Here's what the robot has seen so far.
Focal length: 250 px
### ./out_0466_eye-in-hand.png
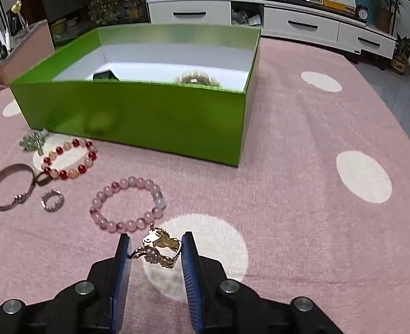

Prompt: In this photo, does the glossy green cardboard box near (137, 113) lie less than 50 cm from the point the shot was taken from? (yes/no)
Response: yes

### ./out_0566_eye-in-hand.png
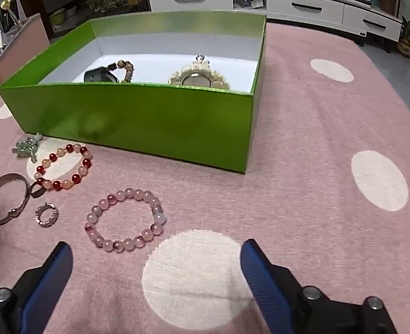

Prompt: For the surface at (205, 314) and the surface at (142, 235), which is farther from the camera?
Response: the surface at (142, 235)

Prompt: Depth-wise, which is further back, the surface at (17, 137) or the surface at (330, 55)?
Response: the surface at (330, 55)

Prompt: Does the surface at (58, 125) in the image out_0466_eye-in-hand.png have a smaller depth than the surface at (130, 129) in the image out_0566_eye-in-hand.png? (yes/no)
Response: no

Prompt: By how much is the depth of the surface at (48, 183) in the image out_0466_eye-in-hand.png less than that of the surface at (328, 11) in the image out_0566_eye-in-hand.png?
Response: 116.9 cm

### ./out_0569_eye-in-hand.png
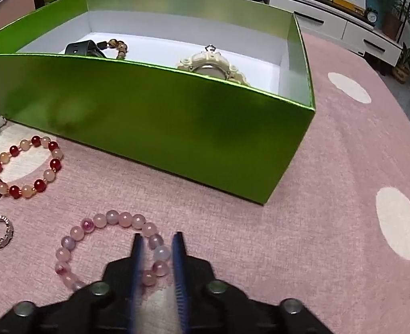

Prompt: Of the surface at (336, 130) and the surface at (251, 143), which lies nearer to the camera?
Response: the surface at (251, 143)

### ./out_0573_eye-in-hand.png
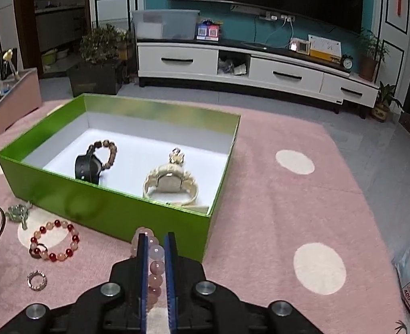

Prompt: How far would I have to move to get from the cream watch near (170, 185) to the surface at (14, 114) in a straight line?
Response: about 43.4 cm

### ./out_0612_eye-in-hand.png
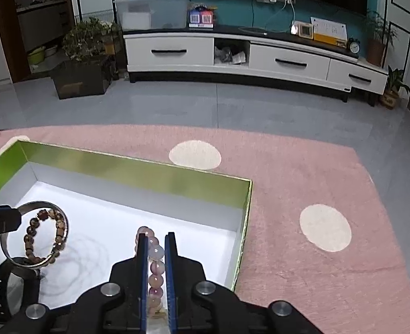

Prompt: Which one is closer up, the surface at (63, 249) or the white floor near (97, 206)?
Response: the surface at (63, 249)

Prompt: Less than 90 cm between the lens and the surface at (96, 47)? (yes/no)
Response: no

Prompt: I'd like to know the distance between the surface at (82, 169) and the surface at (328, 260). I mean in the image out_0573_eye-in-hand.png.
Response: about 30.5 cm

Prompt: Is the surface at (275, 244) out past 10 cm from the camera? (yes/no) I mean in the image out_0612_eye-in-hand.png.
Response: yes

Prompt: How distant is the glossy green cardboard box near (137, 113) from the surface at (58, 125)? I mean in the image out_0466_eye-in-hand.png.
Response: about 11.8 cm

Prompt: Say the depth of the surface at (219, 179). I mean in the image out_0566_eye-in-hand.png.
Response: about 19.7 cm

